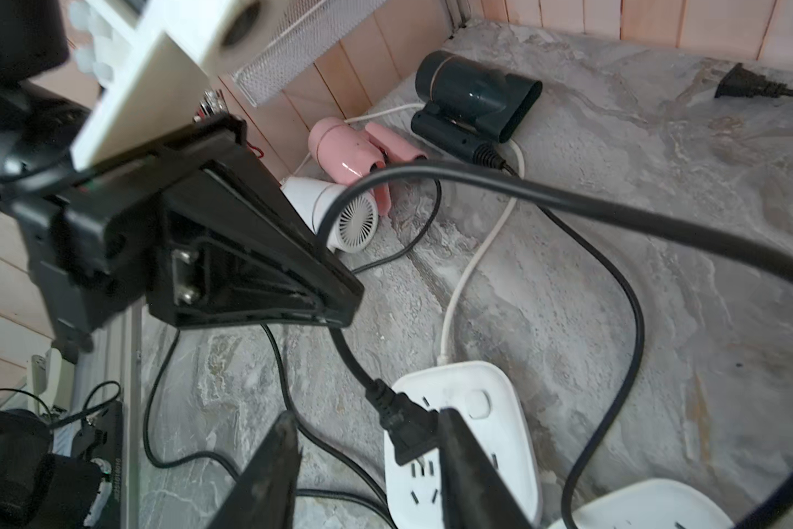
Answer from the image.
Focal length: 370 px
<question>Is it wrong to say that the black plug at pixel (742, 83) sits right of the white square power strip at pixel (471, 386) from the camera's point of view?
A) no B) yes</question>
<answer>A</answer>
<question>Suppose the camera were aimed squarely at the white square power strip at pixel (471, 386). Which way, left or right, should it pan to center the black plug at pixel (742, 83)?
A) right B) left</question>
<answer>A</answer>
